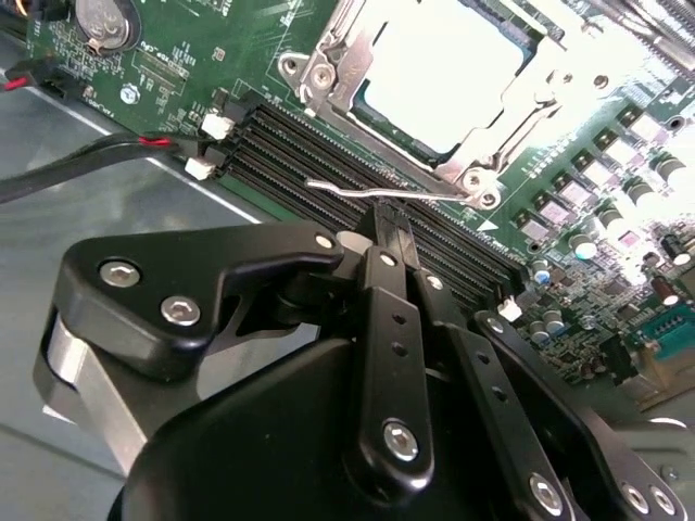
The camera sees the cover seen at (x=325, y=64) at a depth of 151 mm.
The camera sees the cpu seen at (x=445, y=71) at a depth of 145 mm.
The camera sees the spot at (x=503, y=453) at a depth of 69 mm.
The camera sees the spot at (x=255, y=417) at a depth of 63 mm.
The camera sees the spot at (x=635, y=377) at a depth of 188 mm.
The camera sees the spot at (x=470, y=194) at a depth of 171 mm.
